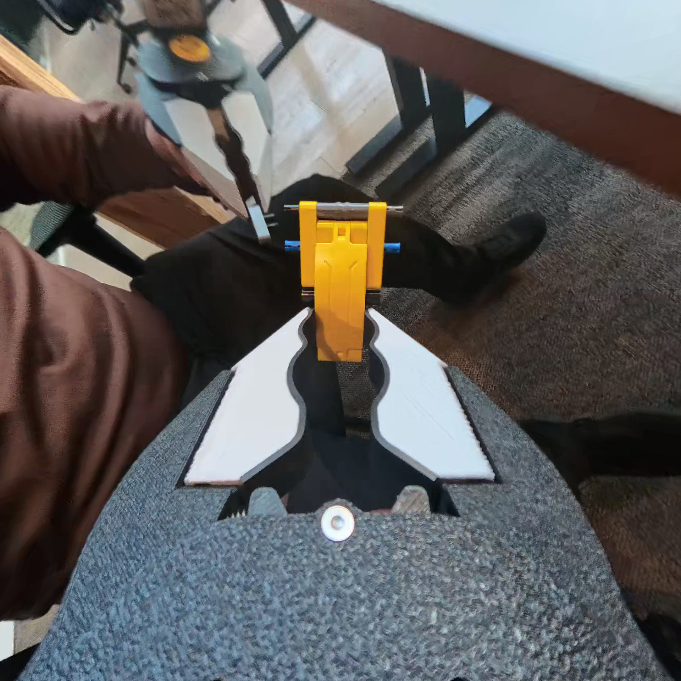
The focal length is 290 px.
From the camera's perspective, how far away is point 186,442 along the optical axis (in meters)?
0.070

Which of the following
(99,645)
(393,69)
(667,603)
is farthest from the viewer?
(393,69)

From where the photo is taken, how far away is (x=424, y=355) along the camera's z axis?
0.102m

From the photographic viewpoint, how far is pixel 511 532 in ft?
0.178

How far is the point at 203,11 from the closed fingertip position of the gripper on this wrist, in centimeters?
25.6

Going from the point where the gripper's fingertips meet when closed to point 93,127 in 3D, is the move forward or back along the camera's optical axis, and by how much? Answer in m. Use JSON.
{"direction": "forward", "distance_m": 0.150}

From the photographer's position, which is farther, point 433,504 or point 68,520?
point 68,520

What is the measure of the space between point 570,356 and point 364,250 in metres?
0.733

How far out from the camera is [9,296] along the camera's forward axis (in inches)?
9.74

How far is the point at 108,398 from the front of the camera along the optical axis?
0.915 feet

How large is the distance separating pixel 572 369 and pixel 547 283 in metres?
0.214

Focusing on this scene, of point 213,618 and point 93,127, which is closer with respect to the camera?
point 213,618

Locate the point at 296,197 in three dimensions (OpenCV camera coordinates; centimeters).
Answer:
(-6.0, -19.5, 38.8)

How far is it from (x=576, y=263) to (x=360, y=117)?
0.985 m

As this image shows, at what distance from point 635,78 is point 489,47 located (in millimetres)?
69

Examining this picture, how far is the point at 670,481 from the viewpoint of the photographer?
0.537 metres

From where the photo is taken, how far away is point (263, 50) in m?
1.592

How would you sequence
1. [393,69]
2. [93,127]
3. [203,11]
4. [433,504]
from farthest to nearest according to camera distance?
[393,69] > [93,127] > [203,11] > [433,504]

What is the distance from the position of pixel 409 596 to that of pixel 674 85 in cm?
18.0

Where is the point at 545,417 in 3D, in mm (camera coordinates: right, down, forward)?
(463, 175, 645)

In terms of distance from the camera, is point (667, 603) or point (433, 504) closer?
point (433, 504)

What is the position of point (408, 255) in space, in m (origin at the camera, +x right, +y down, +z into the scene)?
(0.139, -0.172, 0.581)

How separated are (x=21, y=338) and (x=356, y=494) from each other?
33.0 cm

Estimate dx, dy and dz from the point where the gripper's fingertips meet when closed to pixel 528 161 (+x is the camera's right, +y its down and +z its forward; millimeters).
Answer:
(525, -486, 646)

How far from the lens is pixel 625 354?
610mm

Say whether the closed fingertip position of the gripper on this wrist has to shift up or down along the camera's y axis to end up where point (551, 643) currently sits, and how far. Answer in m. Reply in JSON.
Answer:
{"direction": "down", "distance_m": 0.055}

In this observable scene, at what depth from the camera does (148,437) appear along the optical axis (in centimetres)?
30.0
